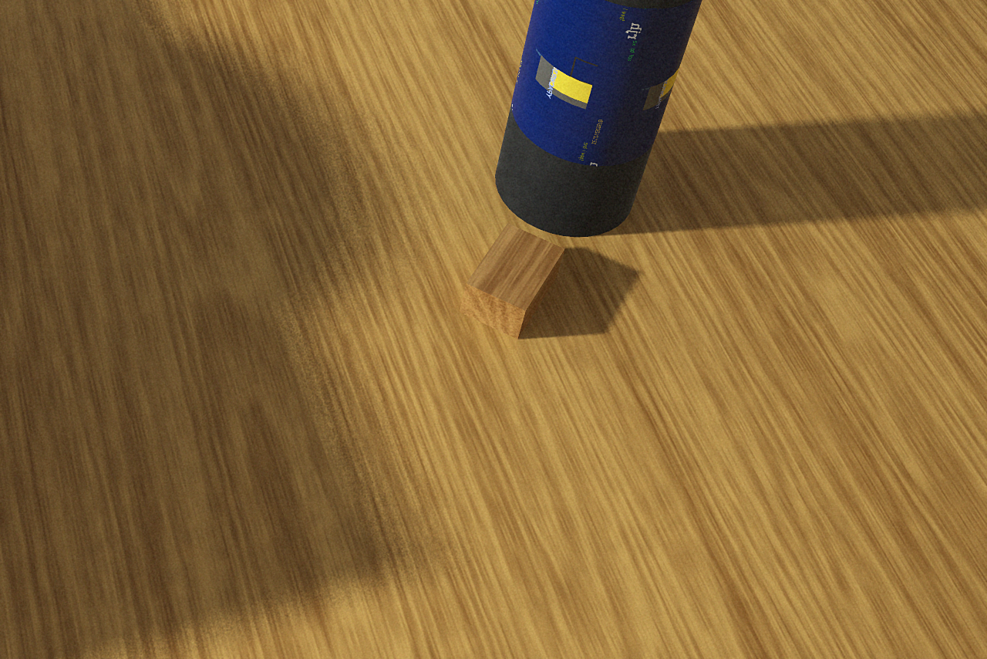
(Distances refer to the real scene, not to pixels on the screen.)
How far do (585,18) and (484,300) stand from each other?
0.362 ft

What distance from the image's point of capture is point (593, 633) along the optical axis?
0.456m

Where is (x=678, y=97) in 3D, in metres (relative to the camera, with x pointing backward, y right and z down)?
(-0.646, 0.086, -0.107)

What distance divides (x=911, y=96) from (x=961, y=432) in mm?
207

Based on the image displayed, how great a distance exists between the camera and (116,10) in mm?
620

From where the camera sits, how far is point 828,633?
0.471 metres

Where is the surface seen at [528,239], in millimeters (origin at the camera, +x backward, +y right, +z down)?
(-546, 14, -35)

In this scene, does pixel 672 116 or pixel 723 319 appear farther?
pixel 672 116

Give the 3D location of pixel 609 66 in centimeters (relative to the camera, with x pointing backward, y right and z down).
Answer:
(-50.8, 4.2, -9.5)

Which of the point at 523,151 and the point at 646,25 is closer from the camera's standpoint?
the point at 646,25

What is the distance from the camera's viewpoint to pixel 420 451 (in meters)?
0.492

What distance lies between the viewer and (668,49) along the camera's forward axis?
510 millimetres

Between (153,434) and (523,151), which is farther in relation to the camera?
(523,151)

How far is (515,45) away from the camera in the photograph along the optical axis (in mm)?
651

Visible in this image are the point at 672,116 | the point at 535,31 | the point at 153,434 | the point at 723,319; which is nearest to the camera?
the point at 153,434

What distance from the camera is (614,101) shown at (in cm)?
52.0

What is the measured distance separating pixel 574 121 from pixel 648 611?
0.608 ft

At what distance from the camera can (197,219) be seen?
54.6cm

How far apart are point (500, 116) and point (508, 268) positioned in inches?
4.27

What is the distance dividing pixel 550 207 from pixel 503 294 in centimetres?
5.7

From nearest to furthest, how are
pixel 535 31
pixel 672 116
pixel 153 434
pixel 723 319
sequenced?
pixel 153 434 < pixel 535 31 < pixel 723 319 < pixel 672 116

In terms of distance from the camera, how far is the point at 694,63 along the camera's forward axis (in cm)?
66.5

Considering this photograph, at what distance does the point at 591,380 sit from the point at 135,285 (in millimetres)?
174
